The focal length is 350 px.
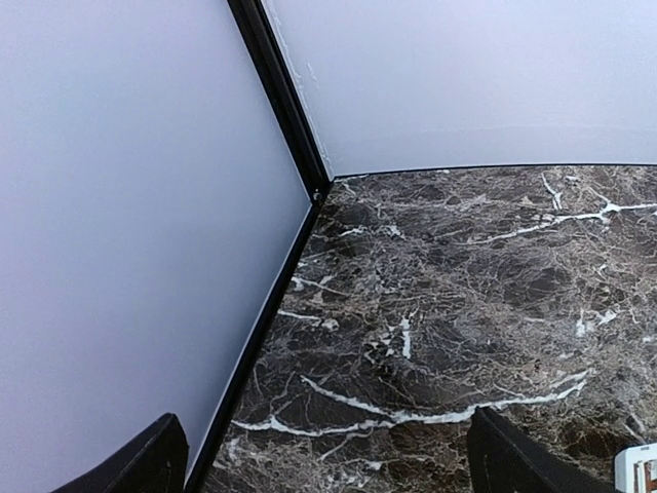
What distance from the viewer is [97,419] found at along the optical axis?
193 millimetres

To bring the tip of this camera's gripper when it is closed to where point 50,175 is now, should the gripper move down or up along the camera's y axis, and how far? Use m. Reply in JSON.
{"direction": "up", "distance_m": 0.102}

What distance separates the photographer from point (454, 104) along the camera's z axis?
39.7cm

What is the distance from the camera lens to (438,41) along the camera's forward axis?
0.35 metres

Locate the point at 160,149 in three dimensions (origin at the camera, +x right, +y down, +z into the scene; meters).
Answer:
(-0.137, -0.084, 0.275)

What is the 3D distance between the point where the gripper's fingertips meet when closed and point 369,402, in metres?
0.17

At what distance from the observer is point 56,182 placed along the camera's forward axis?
0.613 ft

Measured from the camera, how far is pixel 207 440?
0.871 feet

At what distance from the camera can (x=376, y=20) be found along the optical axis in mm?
352

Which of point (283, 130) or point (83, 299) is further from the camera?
point (283, 130)

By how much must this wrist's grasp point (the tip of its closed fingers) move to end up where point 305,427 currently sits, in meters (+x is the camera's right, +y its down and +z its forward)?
(-0.014, 0.085, 0.156)

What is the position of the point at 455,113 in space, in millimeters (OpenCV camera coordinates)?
(172, -171, 404)

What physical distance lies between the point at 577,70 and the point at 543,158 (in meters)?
0.13

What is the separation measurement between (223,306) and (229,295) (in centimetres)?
1.5

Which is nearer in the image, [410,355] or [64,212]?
[64,212]

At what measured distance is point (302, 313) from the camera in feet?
1.10

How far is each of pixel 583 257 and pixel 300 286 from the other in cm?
28.7

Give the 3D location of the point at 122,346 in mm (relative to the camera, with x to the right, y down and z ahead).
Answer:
(-146, 73, 226)

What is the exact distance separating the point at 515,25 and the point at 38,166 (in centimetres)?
46.7

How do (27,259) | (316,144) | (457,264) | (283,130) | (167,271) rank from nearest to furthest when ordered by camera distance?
(27,259) → (167,271) → (457,264) → (283,130) → (316,144)

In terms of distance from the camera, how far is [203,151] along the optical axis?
32.6cm

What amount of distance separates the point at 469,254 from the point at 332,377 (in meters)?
0.17

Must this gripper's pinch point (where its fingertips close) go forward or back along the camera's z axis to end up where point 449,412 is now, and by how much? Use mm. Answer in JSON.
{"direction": "forward", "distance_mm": 129}

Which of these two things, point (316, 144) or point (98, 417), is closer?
point (98, 417)

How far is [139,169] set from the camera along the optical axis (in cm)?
25.4

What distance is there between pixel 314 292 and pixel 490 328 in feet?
0.56

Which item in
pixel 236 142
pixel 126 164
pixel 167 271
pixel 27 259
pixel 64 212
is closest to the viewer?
pixel 27 259
